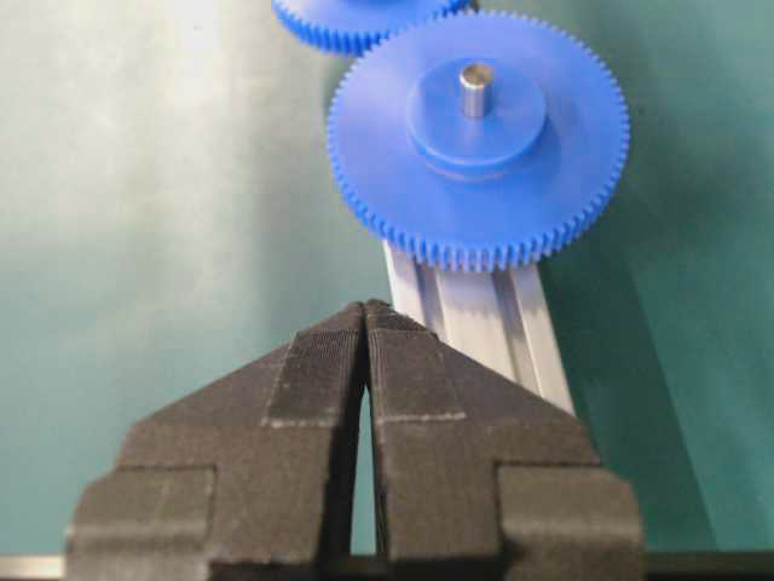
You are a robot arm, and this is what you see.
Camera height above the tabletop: 12.2 inches
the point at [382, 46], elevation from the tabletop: 2.1 inches
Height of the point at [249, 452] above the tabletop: 9.3 inches
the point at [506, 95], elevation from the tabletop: 2.5 inches
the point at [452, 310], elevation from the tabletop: 0.9 inches
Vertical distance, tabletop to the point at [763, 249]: 0.0 inches
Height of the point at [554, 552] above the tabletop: 9.4 inches
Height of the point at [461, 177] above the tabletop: 2.2 inches
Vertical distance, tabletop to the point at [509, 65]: 2.5 inches
